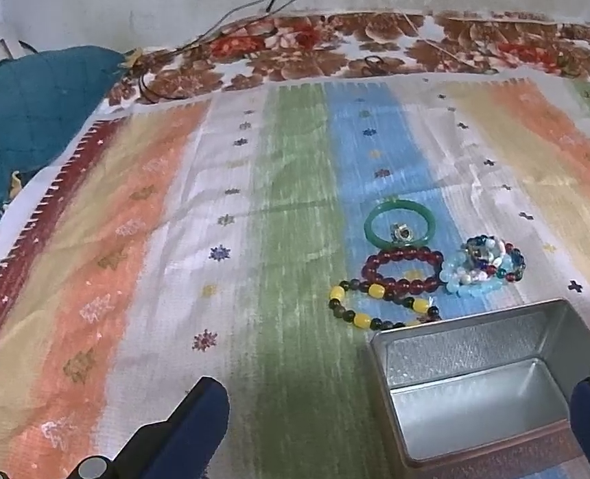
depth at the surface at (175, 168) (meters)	0.588
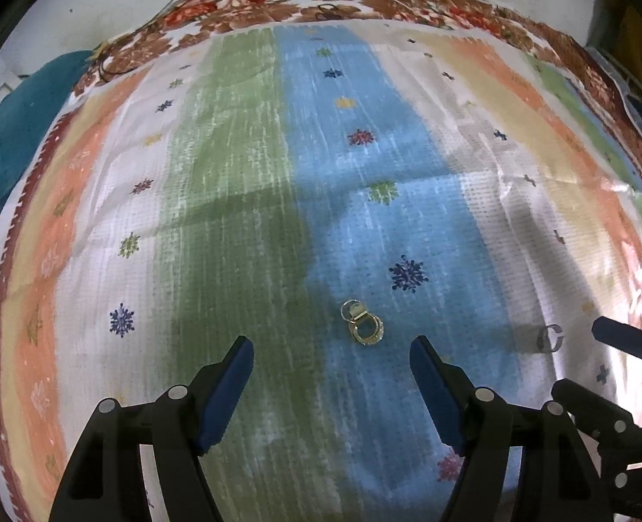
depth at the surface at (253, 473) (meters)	0.104
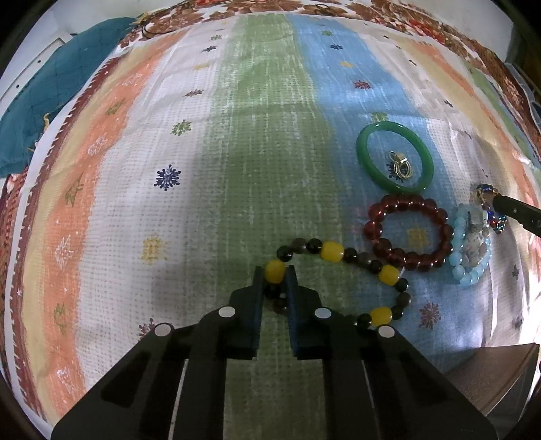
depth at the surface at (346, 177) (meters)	0.145
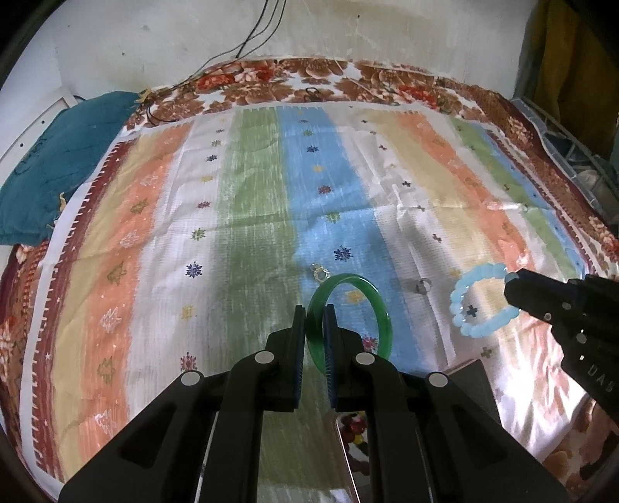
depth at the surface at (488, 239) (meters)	0.316
